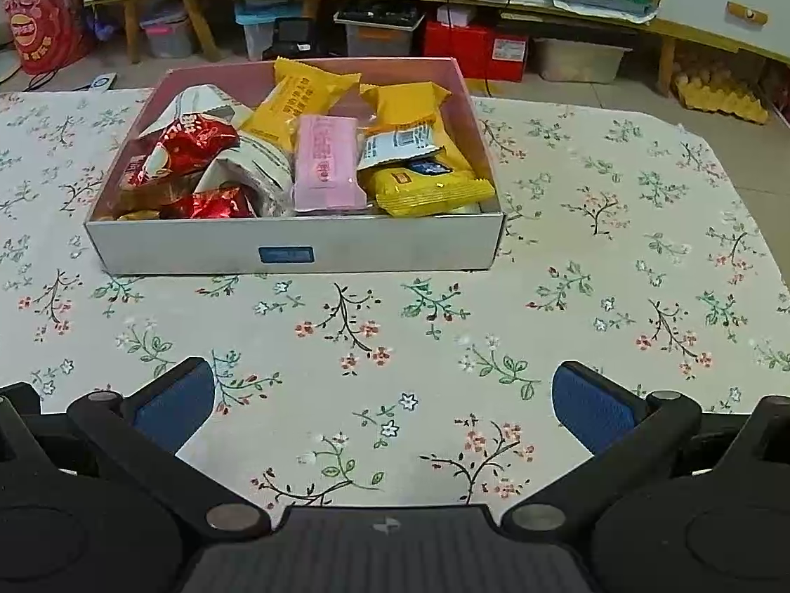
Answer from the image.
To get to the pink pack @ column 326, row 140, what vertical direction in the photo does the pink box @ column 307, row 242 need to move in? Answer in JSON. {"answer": "up"}
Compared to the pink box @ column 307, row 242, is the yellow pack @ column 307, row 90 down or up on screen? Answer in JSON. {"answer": "up"}
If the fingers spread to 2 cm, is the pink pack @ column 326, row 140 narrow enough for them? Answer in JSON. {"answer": false}
